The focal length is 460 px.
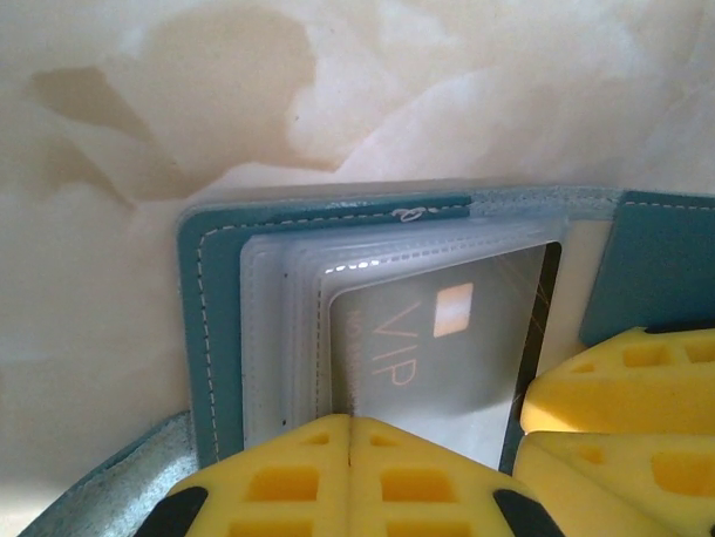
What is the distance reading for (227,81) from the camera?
0.070m

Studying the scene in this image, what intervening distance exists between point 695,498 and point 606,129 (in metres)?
0.078

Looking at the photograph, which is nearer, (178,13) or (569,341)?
(178,13)

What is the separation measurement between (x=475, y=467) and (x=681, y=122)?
0.350ft

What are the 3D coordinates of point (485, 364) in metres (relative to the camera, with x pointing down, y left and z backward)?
(0.023, -0.030, -0.110)

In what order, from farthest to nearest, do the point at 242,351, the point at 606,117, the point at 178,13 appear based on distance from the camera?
the point at 606,117 > the point at 242,351 > the point at 178,13

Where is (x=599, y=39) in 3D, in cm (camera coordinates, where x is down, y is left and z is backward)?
(-4.8, -5.1, -9.8)

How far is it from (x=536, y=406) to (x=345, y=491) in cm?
6.9

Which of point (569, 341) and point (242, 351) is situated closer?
point (242, 351)

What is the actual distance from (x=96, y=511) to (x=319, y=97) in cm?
8.5

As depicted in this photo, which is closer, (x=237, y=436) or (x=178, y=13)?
(x=178, y=13)

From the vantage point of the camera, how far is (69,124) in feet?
0.206

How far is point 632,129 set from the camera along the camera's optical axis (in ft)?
0.371

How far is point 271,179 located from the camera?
3.10 inches

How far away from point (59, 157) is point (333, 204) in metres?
0.043

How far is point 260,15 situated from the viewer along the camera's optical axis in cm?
6.8

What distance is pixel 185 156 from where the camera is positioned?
71 mm

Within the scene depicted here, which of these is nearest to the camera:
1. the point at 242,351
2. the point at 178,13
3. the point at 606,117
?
the point at 178,13

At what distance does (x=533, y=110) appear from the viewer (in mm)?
98

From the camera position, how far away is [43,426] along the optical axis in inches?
3.08

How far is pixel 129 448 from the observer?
0.282 ft

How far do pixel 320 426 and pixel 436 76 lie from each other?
0.221ft

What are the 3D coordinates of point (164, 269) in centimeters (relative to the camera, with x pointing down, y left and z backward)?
(0.0, 3.3, -7.7)
